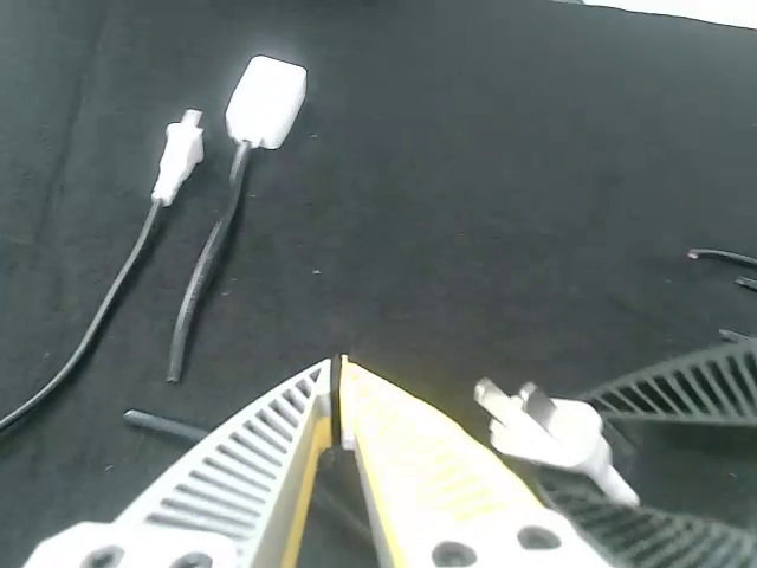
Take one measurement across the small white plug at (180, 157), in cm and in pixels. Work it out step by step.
True size ≈ 1.7 cm
Opposite edges: (163, 154), (198, 161)
Size in pixels = sqrt((198 - 163)^2 + (161 - 154)^2) = 36 px
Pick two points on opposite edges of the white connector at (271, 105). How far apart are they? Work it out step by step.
True size ≈ 3.5 cm
Opposite edges: (234, 93), (296, 113)
Size in pixels = sqrt((296 - 234)^2 + (113 - 93)^2) = 65 px
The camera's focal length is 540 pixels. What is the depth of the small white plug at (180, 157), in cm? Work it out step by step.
Distance from the camera = focal length * true size / size in pixels = 540 * 1.7 / 36 = 25.5 cm
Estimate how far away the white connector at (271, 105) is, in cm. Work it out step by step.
Distance from the camera = focal length * true size / size in pixels = 540 * 3.5 / 65 = 29.1 cm
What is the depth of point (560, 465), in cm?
13.2
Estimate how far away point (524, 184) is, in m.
0.318
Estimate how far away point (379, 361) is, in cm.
23.9
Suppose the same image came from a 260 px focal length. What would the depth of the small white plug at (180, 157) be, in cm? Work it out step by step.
Distance from the camera = focal length * true size / size in pixels = 260 * 1.7 / 36 = 12.3 cm
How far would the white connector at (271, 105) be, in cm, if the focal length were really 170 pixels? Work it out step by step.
Distance from the camera = focal length * true size / size in pixels = 170 * 3.5 / 65 = 9.2 cm
